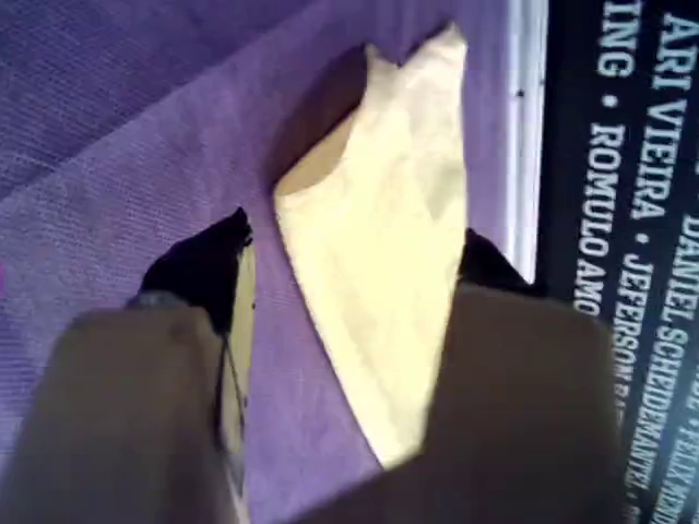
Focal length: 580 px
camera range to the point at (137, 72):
15 cm
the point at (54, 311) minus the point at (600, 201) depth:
-41 cm
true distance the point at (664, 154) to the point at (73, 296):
52 cm
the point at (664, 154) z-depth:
50 cm
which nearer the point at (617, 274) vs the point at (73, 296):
the point at (73, 296)
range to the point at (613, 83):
49 cm
